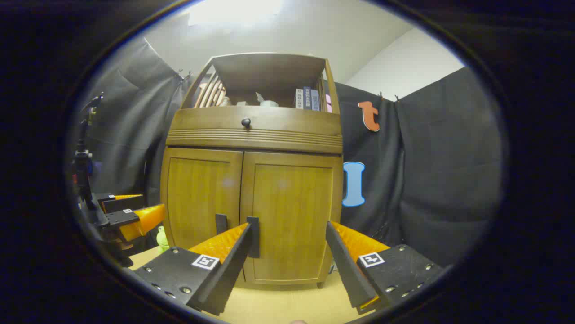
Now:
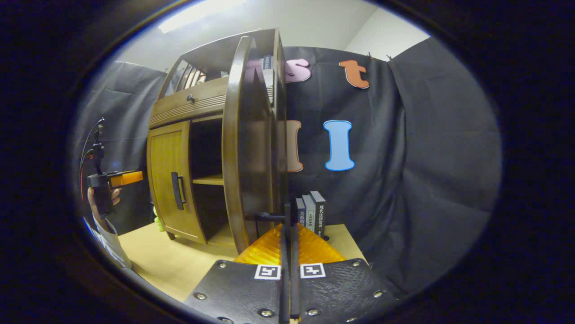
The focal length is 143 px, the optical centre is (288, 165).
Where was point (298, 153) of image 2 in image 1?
hidden
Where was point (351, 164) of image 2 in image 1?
[362, 201]
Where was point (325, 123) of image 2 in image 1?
[344, 164]
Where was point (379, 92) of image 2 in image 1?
[387, 135]
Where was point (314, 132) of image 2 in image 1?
hidden
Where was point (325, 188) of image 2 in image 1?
hidden
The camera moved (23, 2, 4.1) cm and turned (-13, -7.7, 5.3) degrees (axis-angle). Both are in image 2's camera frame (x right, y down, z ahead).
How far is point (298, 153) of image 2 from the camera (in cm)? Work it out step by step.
Match in image 1: hidden, so can't triangulate
Depth ≈ 69.9 cm
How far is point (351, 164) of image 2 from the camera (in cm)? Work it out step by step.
Match in image 1: (362, 201)
Lens distortion: too large to triangulate
Depth ≈ 67.4 cm
